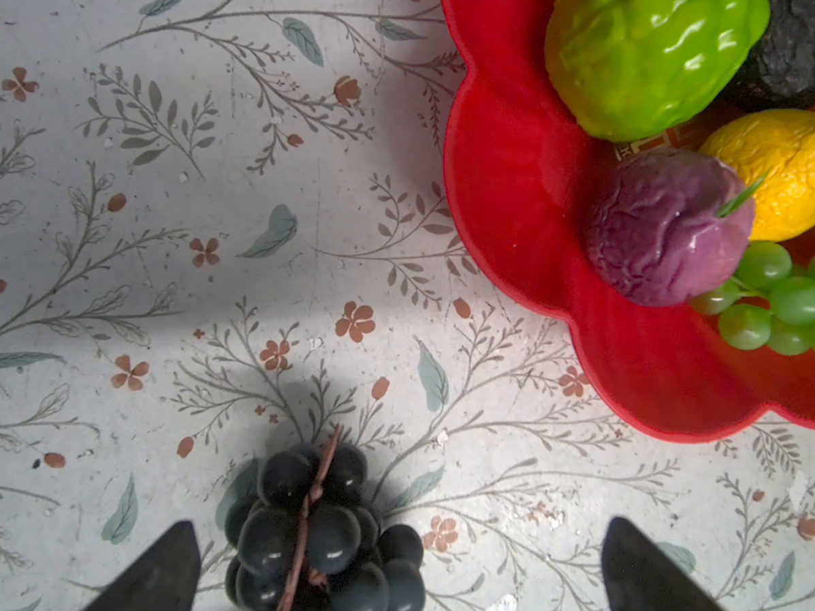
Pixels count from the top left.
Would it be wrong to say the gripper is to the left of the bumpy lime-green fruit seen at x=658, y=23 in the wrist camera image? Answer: no
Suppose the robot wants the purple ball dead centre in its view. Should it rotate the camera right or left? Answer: right
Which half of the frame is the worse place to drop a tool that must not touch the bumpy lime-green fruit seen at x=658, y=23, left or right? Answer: right
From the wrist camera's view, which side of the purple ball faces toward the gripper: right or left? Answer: left
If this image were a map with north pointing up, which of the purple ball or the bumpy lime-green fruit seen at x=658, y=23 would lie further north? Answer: the bumpy lime-green fruit
